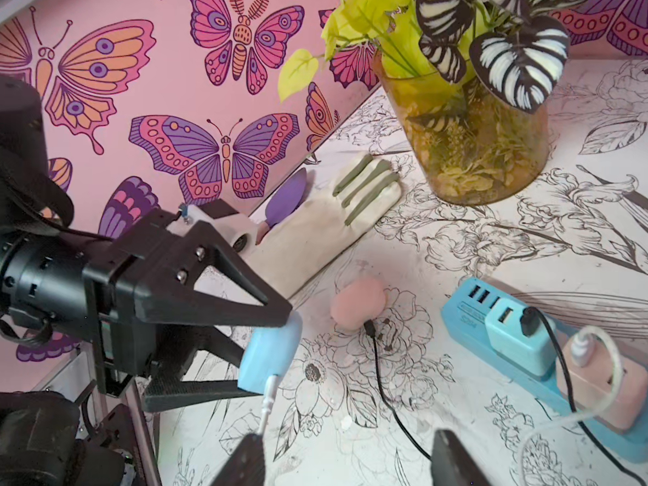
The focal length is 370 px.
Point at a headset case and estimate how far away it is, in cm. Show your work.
Pixel: (272, 353)
Opposite edges: (248, 342), (292, 360)
Size in the image = sqrt((292 - 248)^2 + (360 - 342)^2) = 48 px
Actual size: about 2.8 cm
Depth = focal length * actual size / size in the image = 370 * 2.8 / 48 = 21.6 cm
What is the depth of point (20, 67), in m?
0.488
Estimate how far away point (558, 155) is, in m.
0.415
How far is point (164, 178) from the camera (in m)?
0.633
